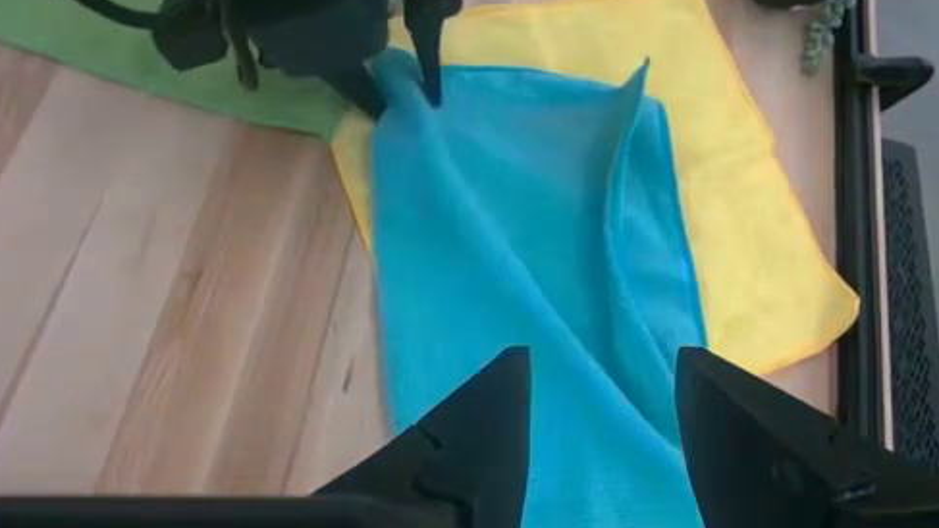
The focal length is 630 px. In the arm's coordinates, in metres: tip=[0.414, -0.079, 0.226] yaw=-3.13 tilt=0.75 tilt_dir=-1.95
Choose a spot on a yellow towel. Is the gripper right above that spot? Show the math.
Yellow towel: at (779, 299)
Going straight down, the gripper lands at: (411, 436)
Gap right in the image ≈ 0.239 m
Gap up in the image ≈ 0.093 m
Image right, in the arm's axes = (cos(yaw), sin(yaw)) = (cos(-3.13), sin(-3.13)) = (-1.000, -0.012)
Image up, in the arm's axes = (-sin(yaw), cos(yaw)) = (0.012, -1.000)
Move = gap right × image right + gap up × image up = 0.239 × (-1.000, -0.012) + 0.093 × (0.012, -1.000) = (-0.238, -0.096) m
Goal = tip + move = (0.414, -0.079) + (-0.238, -0.096) = (0.176, -0.175) m
Distance to move = √((-0.238)² + (-0.096)²) = 0.257 m
Lined up (within 0.02 m)? 0.257 ≥ 0.02, so no
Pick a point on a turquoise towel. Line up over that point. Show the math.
Turquoise towel: at (531, 239)
Going straight down, the gripper lands at: (411, 436)
Gap right in the image ≈ 0.060 m
Gap up in the image ≈ 0.112 m
Image right, in the arm's axes = (cos(yaw), sin(yaw)) = (cos(-3.13), sin(-3.13)) = (-1.000, -0.012)
Image up, in the arm's axes = (-sin(yaw), cos(yaw)) = (0.012, -1.000)
Move = gap right × image right + gap up × image up = 0.060 × (-1.000, -0.012) + 0.112 × (0.012, -1.000) = (-0.059, -0.113) m
Goal = tip + move = (0.414, -0.079) + (-0.059, -0.113) = (0.355, -0.192) m
Distance to move = √((-0.059)² + (-0.113)²) = 0.127 m
Lined up to begin with (within 0.02 m)? 0.127 ≥ 0.02, so no
